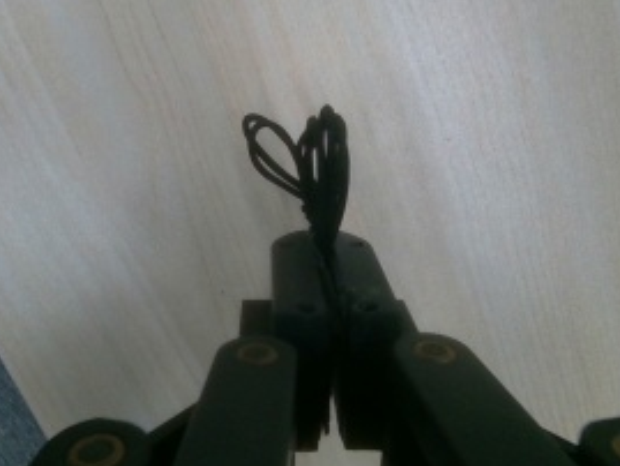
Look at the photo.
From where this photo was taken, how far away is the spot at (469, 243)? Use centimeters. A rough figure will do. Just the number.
15
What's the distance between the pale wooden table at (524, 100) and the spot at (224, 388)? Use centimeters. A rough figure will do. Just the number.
11
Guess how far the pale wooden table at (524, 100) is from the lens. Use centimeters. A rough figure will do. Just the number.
13
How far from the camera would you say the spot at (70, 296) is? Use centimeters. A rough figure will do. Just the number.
14
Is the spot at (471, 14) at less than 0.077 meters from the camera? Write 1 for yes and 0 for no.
0
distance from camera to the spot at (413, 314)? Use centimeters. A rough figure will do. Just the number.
15
